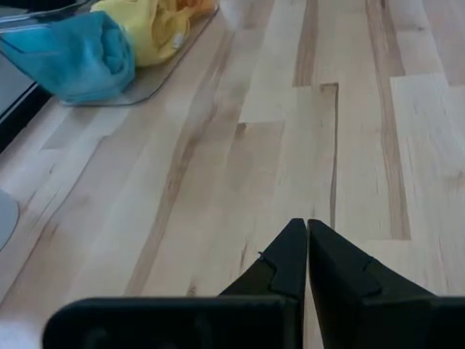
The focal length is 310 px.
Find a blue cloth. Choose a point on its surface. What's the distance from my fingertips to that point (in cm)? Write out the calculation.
Where the fingertips would meet: pixel (305, 232), depth: about 11.0 cm
Blue cloth: pixel (73, 52), depth: about 31.7 cm
Ahead = object depth - fingertip depth = 31.7 - 11.0 = 20.7 cm
Right of the fingertips: about -21.8 cm
Down from the fingertips: about -14.6 cm
Distance = sqrt(ahead^2 + right^2 + down^2) = sqrt(20.7^2 + (-21.8)^2 + (-14.6)^2) = 33.4 cm
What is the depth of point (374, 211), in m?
0.196
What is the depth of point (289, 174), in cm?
23.0
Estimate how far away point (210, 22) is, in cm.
42.1
